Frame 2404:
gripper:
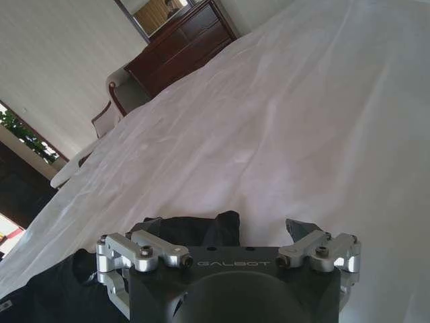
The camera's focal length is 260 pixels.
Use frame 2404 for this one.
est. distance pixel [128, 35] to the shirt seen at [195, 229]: 3.3 m
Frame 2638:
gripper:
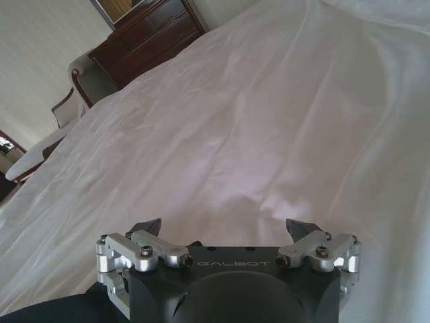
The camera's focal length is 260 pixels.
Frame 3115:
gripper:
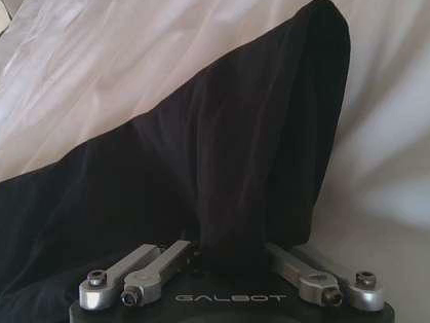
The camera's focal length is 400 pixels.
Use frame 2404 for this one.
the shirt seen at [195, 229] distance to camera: 0.3 m
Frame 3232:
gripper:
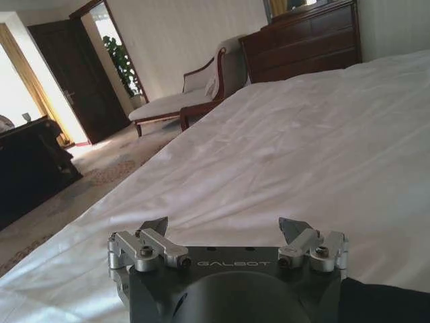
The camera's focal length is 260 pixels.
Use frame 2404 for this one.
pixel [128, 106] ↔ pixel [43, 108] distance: 1.7 m
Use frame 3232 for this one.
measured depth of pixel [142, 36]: 4.0 m
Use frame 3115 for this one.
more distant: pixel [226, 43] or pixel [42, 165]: Pixel [42, 165]
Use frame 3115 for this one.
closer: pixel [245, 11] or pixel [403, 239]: Pixel [403, 239]
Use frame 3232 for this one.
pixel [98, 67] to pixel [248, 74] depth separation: 1.6 m
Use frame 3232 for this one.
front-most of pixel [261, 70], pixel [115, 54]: Pixel [261, 70]
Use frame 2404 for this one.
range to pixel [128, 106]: 2.9 m
